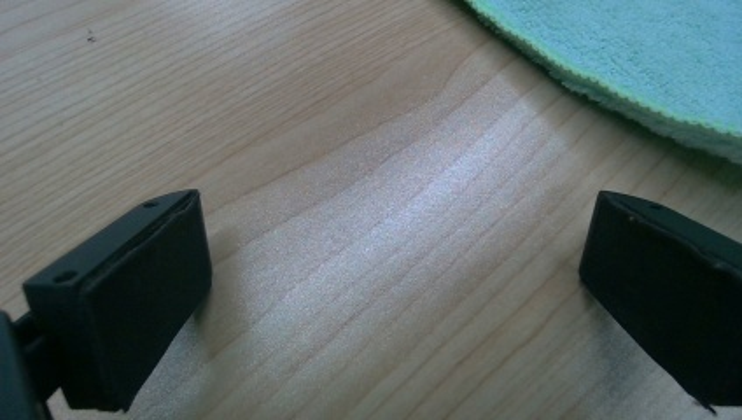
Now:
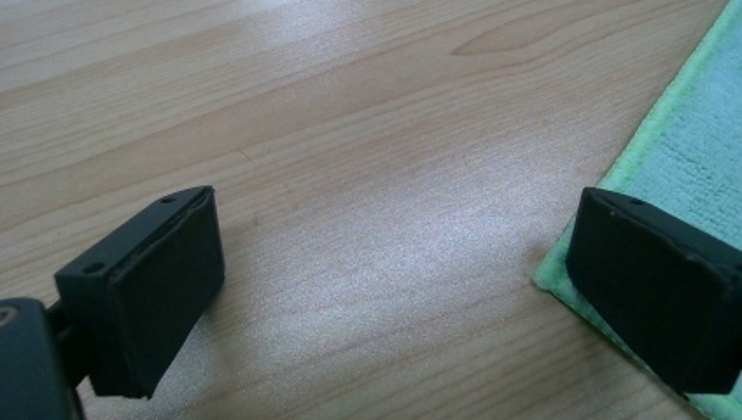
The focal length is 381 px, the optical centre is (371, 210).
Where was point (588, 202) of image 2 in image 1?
on the gripper
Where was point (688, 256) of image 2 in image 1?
on the gripper
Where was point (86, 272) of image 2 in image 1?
on the gripper
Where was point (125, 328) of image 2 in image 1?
on the gripper
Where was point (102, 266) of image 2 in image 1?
on the gripper
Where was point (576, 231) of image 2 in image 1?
on the gripper
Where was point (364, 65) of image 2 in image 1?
out of view
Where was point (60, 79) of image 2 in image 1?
out of view
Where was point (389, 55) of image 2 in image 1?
out of view
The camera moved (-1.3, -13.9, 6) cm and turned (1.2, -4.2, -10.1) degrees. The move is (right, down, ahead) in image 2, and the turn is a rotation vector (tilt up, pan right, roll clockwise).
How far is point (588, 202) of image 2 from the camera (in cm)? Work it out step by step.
Same point in image 1: it moves with the camera, so can't triangulate
Depth by eye ≈ 8.2 cm
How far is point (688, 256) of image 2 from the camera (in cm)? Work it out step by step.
Same point in image 1: it moves with the camera, so can't triangulate
Depth by eye ≈ 6.1 cm
